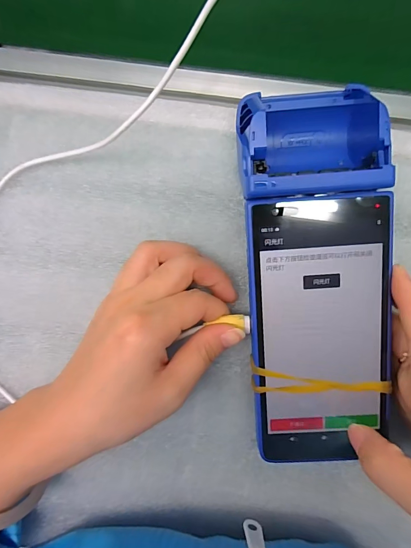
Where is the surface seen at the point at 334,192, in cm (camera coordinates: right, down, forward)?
(7.2, -4.5, 19.0)

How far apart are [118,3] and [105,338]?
703mm

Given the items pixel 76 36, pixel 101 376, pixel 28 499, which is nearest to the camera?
pixel 101 376

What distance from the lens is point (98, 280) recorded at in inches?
9.39

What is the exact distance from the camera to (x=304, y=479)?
0.23 meters

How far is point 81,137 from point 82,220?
0.183 ft

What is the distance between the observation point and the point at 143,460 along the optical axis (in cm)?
23.7

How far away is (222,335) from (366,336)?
8.6cm

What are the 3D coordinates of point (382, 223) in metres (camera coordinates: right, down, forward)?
(0.098, -0.028, 0.190)

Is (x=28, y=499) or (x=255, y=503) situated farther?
(x=255, y=503)

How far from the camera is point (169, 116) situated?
237 mm

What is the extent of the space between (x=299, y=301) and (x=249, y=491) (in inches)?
5.31

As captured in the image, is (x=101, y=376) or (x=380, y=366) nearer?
(x=101, y=376)

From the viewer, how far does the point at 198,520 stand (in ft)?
0.76

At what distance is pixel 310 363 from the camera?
209 mm

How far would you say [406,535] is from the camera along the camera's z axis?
0.23 meters

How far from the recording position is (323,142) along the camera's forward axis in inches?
8.88

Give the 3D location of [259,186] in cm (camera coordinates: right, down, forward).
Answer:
(2.9, -4.7, 18.5)

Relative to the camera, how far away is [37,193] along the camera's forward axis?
24.0 centimetres

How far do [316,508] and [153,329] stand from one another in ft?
0.57

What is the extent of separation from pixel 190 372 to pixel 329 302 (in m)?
0.09

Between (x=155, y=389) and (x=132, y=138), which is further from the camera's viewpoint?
(x=132, y=138)

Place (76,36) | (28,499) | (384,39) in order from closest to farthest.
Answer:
(28,499)
(76,36)
(384,39)
